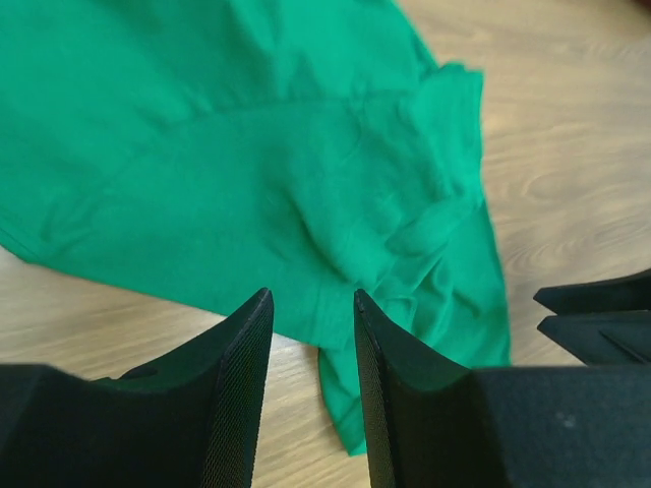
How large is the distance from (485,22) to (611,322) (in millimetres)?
267

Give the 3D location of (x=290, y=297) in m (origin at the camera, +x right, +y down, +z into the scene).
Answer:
(-0.024, 0.030, 0.250)

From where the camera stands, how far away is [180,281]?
0.708 ft

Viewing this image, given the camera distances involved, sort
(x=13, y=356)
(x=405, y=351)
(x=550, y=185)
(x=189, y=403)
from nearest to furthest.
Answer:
(x=189, y=403)
(x=405, y=351)
(x=13, y=356)
(x=550, y=185)

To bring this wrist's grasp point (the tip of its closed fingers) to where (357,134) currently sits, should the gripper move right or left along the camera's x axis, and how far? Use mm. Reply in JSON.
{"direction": "right", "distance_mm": 22}

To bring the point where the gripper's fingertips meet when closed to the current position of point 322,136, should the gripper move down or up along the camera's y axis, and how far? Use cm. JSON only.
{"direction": "up", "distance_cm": 7.9}

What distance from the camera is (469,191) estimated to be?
255mm

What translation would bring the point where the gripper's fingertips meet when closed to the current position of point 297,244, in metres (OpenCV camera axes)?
(-0.012, -0.021, 0.096)

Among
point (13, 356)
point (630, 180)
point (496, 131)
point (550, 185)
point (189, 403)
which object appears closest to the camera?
point (189, 403)

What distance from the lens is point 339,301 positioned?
0.873 ft

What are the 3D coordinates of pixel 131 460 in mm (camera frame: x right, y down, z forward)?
(-25, 27, 50)

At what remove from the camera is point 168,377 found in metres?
0.070

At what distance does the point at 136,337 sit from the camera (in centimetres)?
20.9

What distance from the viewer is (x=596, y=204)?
1.491ft

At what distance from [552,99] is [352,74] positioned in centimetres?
30.1

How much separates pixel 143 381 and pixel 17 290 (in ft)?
0.534

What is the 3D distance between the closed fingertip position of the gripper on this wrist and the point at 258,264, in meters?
0.096

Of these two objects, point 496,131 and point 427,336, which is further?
point 496,131

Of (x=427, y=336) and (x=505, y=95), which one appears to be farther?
(x=505, y=95)

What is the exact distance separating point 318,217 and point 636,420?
19.9cm

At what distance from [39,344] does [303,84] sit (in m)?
0.180

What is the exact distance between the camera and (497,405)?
0.032 meters

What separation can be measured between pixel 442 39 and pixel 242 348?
318 millimetres

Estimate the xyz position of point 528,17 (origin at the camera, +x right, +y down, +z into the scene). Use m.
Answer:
(0.193, -0.223, 0.379)

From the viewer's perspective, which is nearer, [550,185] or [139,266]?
[139,266]

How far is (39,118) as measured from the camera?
0.183m

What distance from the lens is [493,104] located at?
0.355 metres
